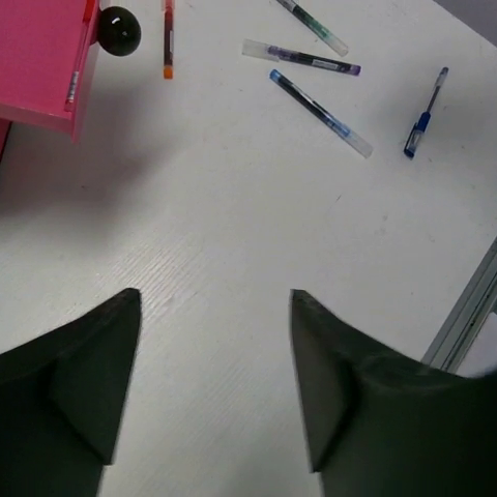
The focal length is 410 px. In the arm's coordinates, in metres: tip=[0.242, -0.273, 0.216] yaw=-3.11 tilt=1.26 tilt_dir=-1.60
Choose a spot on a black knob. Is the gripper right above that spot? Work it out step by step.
Black knob: pixel (119, 31)
Spot straight below the gripper: (177, 361)
Error right in the image ≈ -0.057 m
Error up in the image ≈ 0.193 m
Image right, in the arm's axes = (cos(yaw), sin(yaw)) = (cos(-3.11), sin(-3.11)) = (-1.000, -0.032)
Image up, in the arm's axes = (-sin(yaw), cos(yaw)) = (0.032, -1.000)
Move = error right × image right + error up × image up = -0.057 × (-1.000, -0.032) + 0.193 × (0.032, -1.000) = (0.063, -0.191) m
Goal = tip + move = (0.242, -0.273) + (0.063, -0.191) = (0.305, -0.464) m
Length of the move = √(0.063² + (-0.191)²) = 0.201 m
Lined up (within 0.02 m)? 0.201 ≥ 0.02, so no
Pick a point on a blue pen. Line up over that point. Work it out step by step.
Blue pen: pixel (418, 129)
Spot straight below the gripper: (177, 361)
Error right in the image ≈ 0.261 m
Error up in the image ≈ 0.260 m
Image right, in the arm's axes = (cos(yaw), sin(yaw)) = (cos(-3.11), sin(-3.11)) = (-1.000, -0.032)
Image up, in the arm's axes = (-sin(yaw), cos(yaw)) = (0.032, -1.000)
Move = error right × image right + error up × image up = 0.261 × (-1.000, -0.032) + 0.260 × (0.032, -1.000) = (-0.253, -0.268) m
Goal = tip + move = (0.242, -0.273) + (-0.253, -0.268) = (-0.011, -0.541) m
Length of the move = √((-0.253)² + (-0.268)²) = 0.369 m
Lined up to begin with (within 0.02 m)? 0.369 ≥ 0.02, so no
